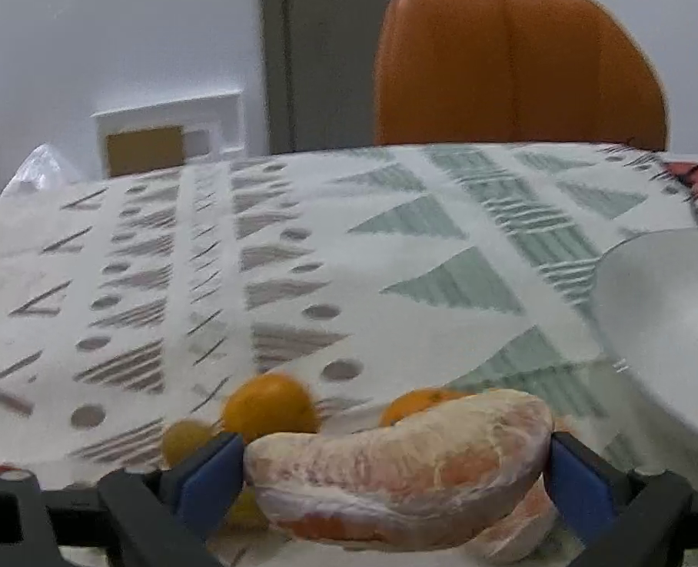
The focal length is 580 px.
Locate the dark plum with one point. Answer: no dark plum in view
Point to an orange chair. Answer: <519, 70>
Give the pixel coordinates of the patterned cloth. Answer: <250, 270>
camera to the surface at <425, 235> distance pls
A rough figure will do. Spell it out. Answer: thirty-eight centimetres
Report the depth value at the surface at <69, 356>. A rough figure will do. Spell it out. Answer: twenty-eight centimetres
